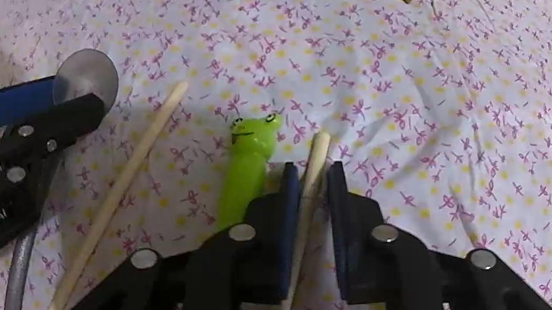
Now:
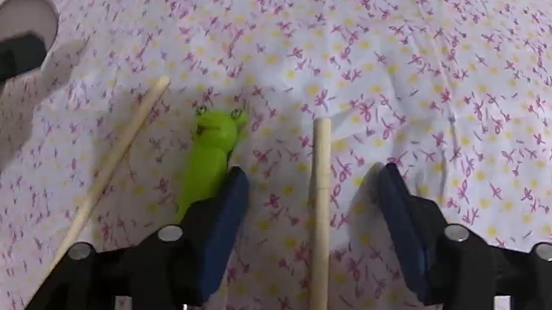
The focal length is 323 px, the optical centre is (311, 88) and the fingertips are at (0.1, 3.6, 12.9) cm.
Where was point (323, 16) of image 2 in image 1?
[350, 32]
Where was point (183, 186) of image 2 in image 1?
[215, 197]
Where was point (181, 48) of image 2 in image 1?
[204, 55]
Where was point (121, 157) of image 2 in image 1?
[139, 167]
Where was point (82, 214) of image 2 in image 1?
[97, 228]
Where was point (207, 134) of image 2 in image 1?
[242, 140]
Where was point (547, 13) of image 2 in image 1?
[545, 31]
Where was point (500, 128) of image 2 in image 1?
[516, 133]
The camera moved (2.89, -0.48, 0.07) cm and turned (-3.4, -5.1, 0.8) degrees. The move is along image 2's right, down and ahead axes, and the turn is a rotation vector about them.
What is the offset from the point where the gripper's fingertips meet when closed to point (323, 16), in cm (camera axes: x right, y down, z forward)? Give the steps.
Match in image 1: (350, 32)
Lens distortion: small
With the camera's turn undone = (350, 32) rotated by (3.4, 5.1, -0.8) degrees = (379, 10)
Disparity in x = 379 - 323 = 56 px
Pixels from centre = 379 - 311 = 68 px
Depth = (focal length × move right - pixels from centre × move ahead) / disparity = (323 × 2.89 - 68 × 0.07) / 56 = (933.47 - 4.76) / 56 = 928.71 / 56 = 16.6 cm
Right of the camera = (x - centre x) × depth / focal length = (323 - 311) × 16.6 / 323 = 0.6 cm
Down from the camera = (y - centre y) × depth / focal length = (16 - 88) × 16.6 / 323 = -3.7 cm
Offset = (right, down, depth) - fingertips = (0.6, -3.7, 16.6) - (0.1, 3.6, 12.9) = (0.5, -7.3, 3.7) cm
Is that point where the fingertips would close? no
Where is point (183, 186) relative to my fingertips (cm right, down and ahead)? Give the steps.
Match in image 1: (215, 197)
Lens distortion: too large to triangulate
Depth by eye ≈ 11.4 cm
Right of the camera ≈ -4.9 cm
Down from the camera ≈ 3.8 cm
Offset = (right, down, depth) - fingertips = (-4.9, 3.8, 11.4) - (0.1, 3.6, 12.9) = (-5.0, 0.2, -1.5) cm
Is that point where the fingertips would close? no
